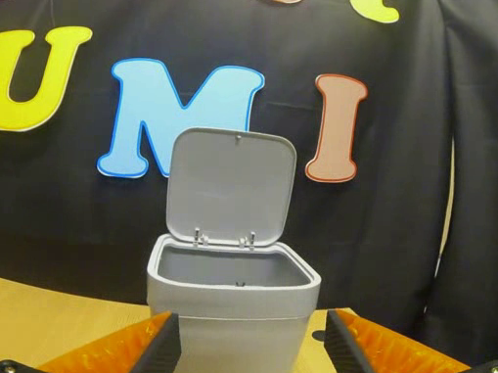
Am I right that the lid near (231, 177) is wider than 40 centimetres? Nope.
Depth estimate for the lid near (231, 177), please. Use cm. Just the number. 46.8
